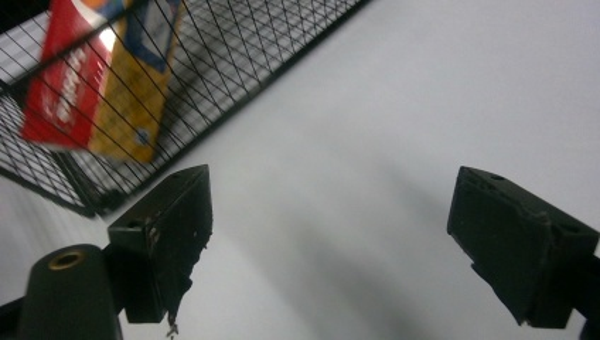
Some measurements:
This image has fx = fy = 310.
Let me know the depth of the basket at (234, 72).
0.258 meters

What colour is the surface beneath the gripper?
The surface is a plain white or light grey.

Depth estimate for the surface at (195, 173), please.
0.085 meters

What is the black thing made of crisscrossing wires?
It is a wire mesh basket.

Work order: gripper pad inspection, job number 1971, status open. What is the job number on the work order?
Job number 1971

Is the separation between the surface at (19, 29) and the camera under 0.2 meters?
Nope

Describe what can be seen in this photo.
Two dark gripper fingers reach in from the left and right sides above a pale, mostly empty surface. In the upper left is a black wire mesh basket with a red and yellow package in it. The picture is a little blurry, and there are soft shadows on the surface.

